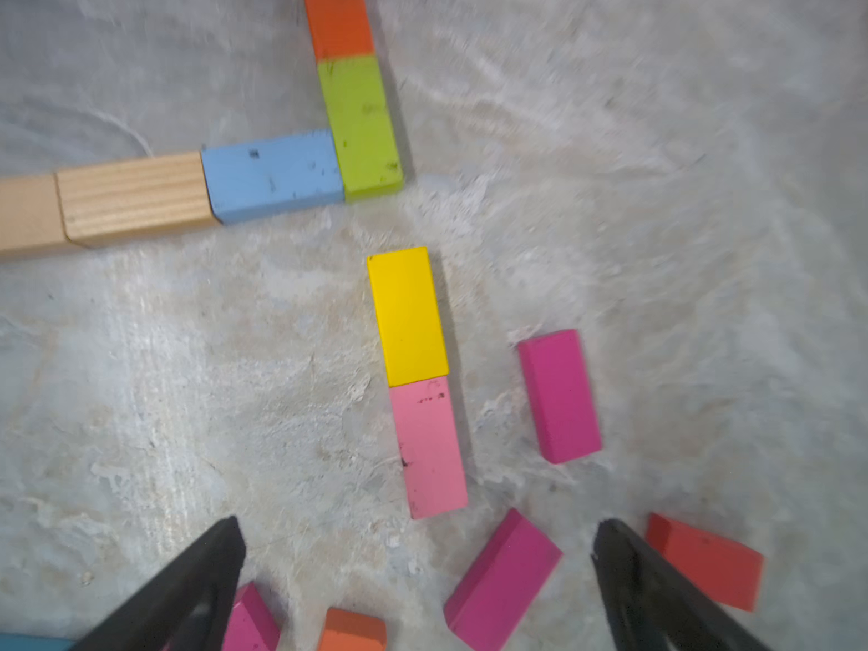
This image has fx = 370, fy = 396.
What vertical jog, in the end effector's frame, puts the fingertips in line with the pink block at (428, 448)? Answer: down 3.9 cm
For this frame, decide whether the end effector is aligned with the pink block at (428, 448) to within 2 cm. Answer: no
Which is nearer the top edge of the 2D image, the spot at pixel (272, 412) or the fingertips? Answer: the spot at pixel (272, 412)
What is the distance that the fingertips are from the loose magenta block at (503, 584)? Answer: 10.9 cm
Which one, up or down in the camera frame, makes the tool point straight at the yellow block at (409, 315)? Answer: up
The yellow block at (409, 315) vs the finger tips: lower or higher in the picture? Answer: higher
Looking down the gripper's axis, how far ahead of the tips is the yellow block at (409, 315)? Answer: 10.1 cm
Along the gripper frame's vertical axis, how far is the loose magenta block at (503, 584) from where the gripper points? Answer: down 9.3 cm
